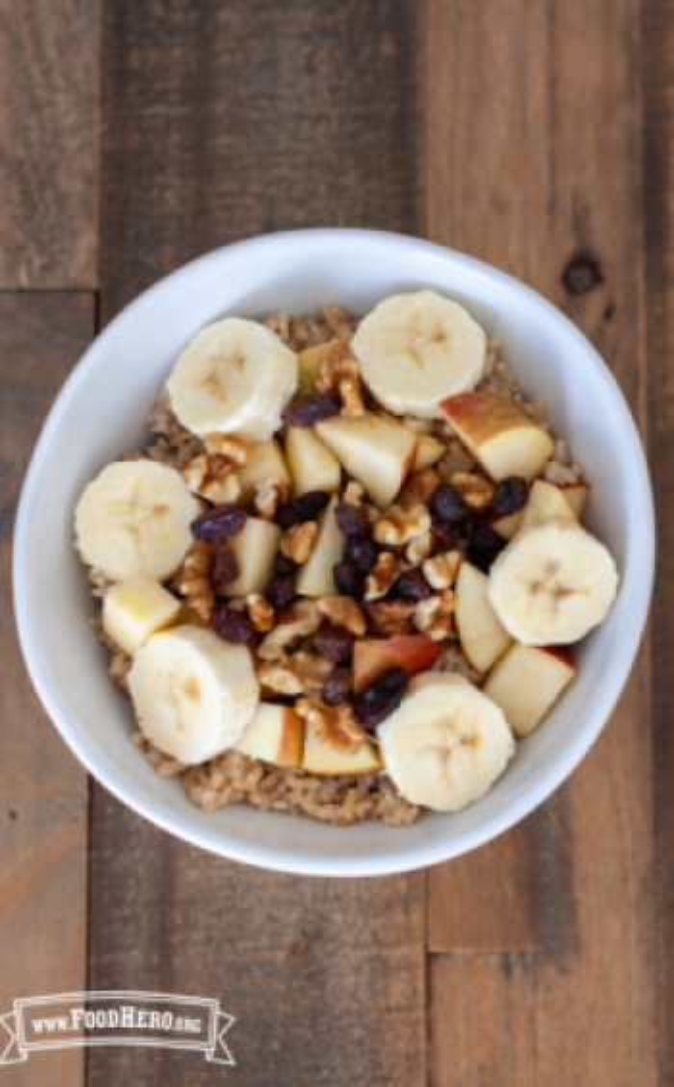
Say the depth of the white ceramic bowl at pixel <118, 428>. Give it in millimeters.
around 341mm

Estimate the camera's range to the breakfast bowl of fruit and nuts at pixel <334, 555>. Give it in millimeters.
around 325mm

Determine the distance from the breakfast bowl of fruit and nuts at pixel <334, 555> to the chopped nut at pixel <334, 726>. Give it in millimeters.
around 42mm

The banana slice at pixel <445, 743> is how far from the camera, in millimeters?
around 313mm

